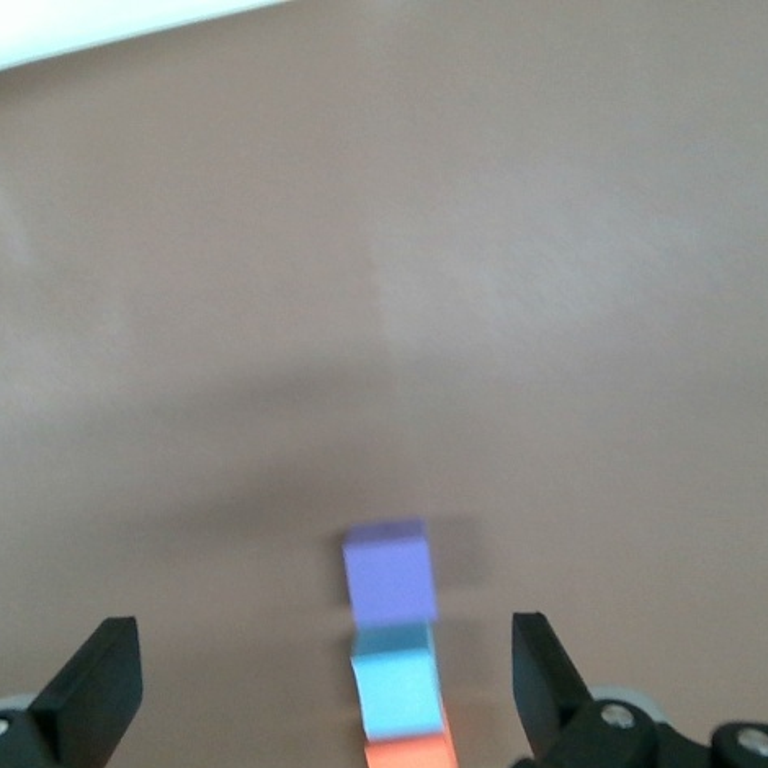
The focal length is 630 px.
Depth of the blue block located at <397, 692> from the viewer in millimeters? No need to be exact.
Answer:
470
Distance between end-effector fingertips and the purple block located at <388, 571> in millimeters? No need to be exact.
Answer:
306
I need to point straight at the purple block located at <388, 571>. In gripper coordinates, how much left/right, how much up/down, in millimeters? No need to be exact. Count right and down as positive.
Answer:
28, 103
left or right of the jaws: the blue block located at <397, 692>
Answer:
right
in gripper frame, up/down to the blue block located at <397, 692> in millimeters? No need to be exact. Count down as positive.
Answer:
197
